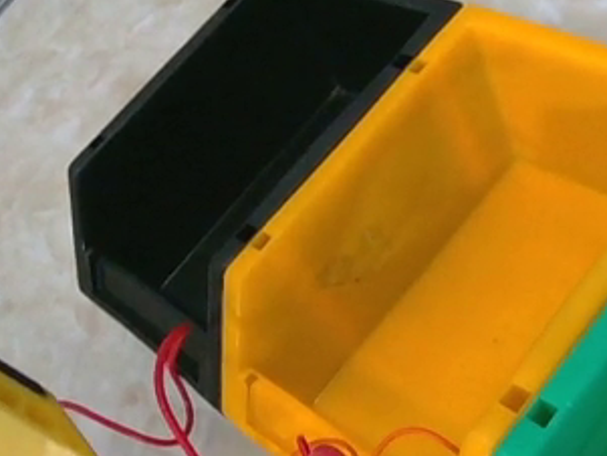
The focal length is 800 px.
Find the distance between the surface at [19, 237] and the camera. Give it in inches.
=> 19.5 inches
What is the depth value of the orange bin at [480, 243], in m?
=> 0.337 meters
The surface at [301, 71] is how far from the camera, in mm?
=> 421 millimeters
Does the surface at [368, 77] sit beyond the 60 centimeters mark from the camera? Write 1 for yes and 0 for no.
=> 0
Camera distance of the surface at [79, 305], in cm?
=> 43.5 centimeters
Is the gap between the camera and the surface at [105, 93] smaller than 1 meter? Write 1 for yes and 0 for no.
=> 1
